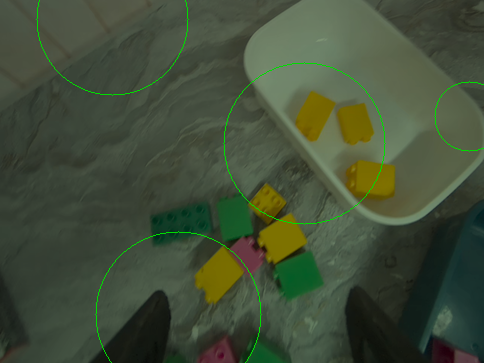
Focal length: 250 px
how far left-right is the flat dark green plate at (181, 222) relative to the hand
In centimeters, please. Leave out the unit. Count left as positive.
7.8
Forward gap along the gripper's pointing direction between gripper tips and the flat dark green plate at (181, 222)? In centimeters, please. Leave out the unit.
15.6
